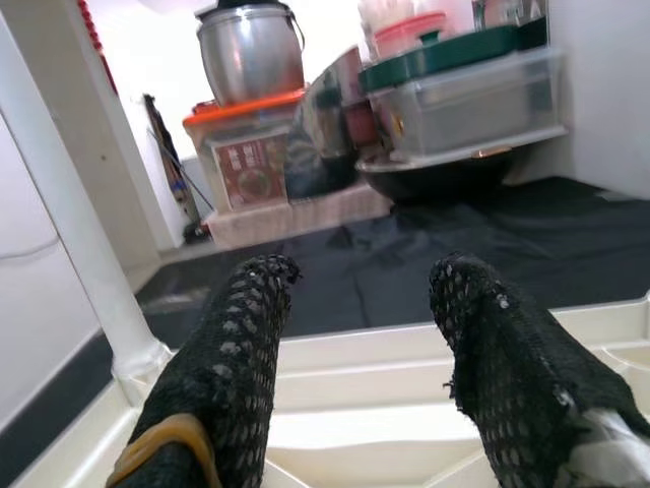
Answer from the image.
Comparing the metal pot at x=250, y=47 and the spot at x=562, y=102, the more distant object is the metal pot at x=250, y=47.
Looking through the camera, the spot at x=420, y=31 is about 98.3 cm away.
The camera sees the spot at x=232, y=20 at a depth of 98.2 cm.
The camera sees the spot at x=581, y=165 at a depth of 67.0 cm.
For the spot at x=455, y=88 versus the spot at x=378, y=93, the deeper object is the spot at x=378, y=93.
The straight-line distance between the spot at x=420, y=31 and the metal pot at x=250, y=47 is 41.5 cm.
